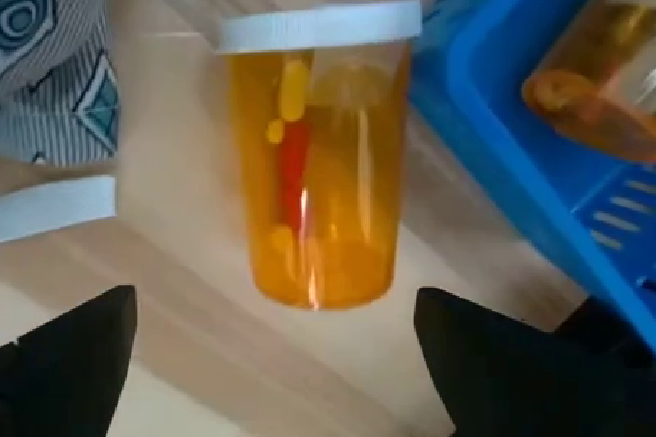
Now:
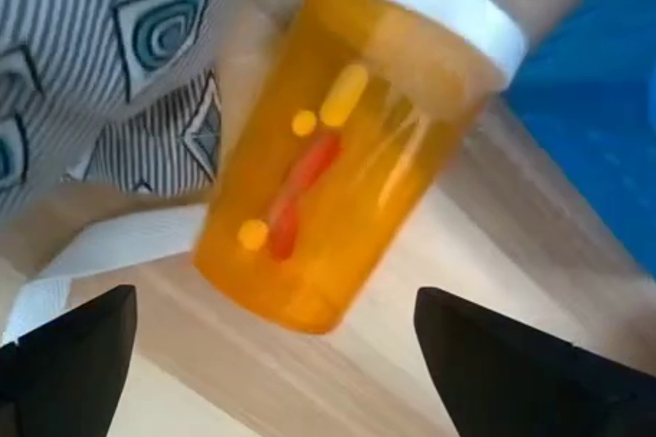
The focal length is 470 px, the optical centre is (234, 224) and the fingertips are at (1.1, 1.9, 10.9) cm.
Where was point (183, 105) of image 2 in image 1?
[74, 82]
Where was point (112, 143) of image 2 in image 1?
[6, 117]
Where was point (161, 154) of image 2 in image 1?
[55, 127]
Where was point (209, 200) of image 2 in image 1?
[113, 172]
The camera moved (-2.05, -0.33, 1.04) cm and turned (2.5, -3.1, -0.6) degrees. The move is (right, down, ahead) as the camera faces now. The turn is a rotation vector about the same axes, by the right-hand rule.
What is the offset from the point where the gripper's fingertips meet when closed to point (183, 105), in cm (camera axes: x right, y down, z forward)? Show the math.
Match in image 1: (74, 82)
Lens distortion: small
Corrected for the turn = (74, 82) rotated by (-2.5, 3.1, 0.6) degrees = (105, 105)
Parallax in x = 105 − 183 = -78 px
Pixels from centre = 105 − 234 = -129 px
Depth = (focal length × move right − pixels from centre × move ahead) / parallax = (470 × (-2.05) − (-129) × 1.04) / (-78) = (-963.5 − (-134.16)) / (-78) = -829.34 / (-78) = 10.6 cm
Right of the camera = (x − centre x) × depth / focal length = (183 − 234) × 10.6 / 470 = -1.2 cm
Down from the camera = (y − centre y) × depth / focal length = (105 − 224) × 10.6 / 470 = -2.7 cm
From the fingertips = (right, down, depth) − fingertips = (-1.2, -2.7, 10.6) − (1.1, 1.9, 10.9) = (-2.3, -4.6, -0.3) cm
Is that point where the fingertips would close? no
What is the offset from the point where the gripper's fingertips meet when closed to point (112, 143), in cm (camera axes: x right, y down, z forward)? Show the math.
Match in image 1: (6, 117)
Lens distortion: small
Corrected for the turn = (6, 117) rotated by (-2.5, 3.1, 0.6) degrees = (39, 139)
Parallax in x = 39 − 112 = -73 px
Pixels from centre = 39 − 234 = -195 px
Depth = (focal length × move right − pixels from centre × move ahead) / parallax = (470 × (-2.05) − (-195) × 1.04) / (-73) = (-963.5 − (-202.8)) / (-73) = -760.7 / (-73) = 10.4 cm
Right of the camera = (x − centre x) × depth / focal length = (112 − 234) × 10.4 / 470 = -2.7 cm
Down from the camera = (y − centre y) × depth / focal length = (143 − 224) × 10.4 / 470 = -1.8 cm
From the fingertips = (right, down, depth) − fingertips = (-2.7, -1.8, 10.4) − (1.1, 1.9, 10.9) = (-3.8, -3.7, -0.5) cm
Is that point where the fingertips would close? no
